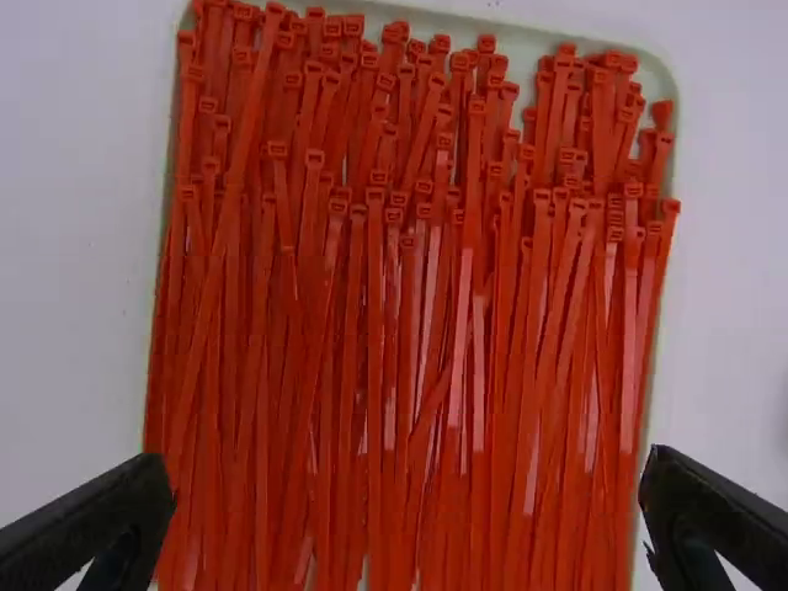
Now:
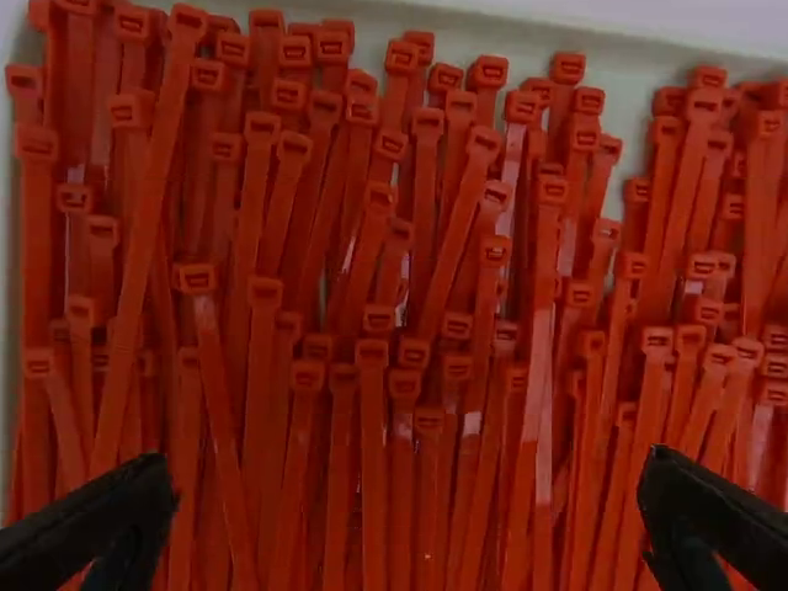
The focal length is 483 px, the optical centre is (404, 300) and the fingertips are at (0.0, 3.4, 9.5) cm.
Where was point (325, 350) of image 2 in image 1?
[347, 195]
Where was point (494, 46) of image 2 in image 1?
[444, 31]
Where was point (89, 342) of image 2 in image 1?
[213, 184]
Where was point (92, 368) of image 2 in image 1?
[214, 199]
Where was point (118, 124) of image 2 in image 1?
[238, 62]
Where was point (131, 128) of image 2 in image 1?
[244, 65]
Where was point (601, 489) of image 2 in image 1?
[514, 291]
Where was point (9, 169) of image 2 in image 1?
[174, 86]
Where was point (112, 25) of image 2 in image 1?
[232, 12]
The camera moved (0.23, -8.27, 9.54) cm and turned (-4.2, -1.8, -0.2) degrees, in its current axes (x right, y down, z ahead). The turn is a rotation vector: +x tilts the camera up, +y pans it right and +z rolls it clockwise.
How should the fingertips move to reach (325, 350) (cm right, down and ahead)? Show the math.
In image 1: (347, 195)
Lens distortion: small
With the camera's turn undone = (347, 195) rotated by (4.2, 1.8, 0.2) degrees = (362, 157)
Parallax in y = 157 - 350 = -193 px
Pixels from centre = 157 - 300 = -143 px
Depth = (focal length * move down - pixels from centre * move ahead) / parallax = (483 * (-8.27) - (-143) * 9.54) / (-193) = (-3994.41 - (-1364.22)) / (-193) = -2630.19 / (-193) = 13.6 cm
Right of the camera = (x - centre x) * depth / focal length = (325 - 404) * 13.6 / 483 = -2.2 cm
Down from the camera = (y - centre y) * depth / focal length = (350 - 300) * 13.6 / 483 = 1.4 cm
From the fingertips = (right, down, depth) - fingertips = (-2.2, 1.4, 13.6) - (0.0, 3.4, 9.5) = (-2.2, -2.0, 4.1) cm
If I closed now, would that point be between the fingertips? no
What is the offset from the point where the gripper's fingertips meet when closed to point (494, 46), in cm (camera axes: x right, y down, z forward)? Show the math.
In image 1: (444, 31)
Lens distortion: small
With the camera's turn undone = (444, 31) rotated by (4.2, 1.8, 0.2) degrees = (463, -18)
Parallax in y = -18 - 46 = -64 px
Pixels from centre = -18 - 300 = -318 px
Depth = (focal length * move down - pixels from centre * move ahead) / parallax = (483 * (-8.27) - (-318) * 9.54) / (-64) = (-3994.41 - (-3033.72)) / (-64) = -960.69 / (-64) = 15.0 cm
Right of the camera = (x - centre x) * depth / focal length = (494 - 404) * 15.0 / 483 = 2.8 cm
Down from the camera = (y - centre y) * depth / focal length = (46 - 300) * 15.0 / 483 = -7.9 cm
From the fingertips = (right, down, depth) - fingertips = (2.8, -7.9, 15.0) - (0.0, 3.4, 9.5) = (2.8, -11.3, 5.5) cm
If I closed now, would that point be between the fingertips? no
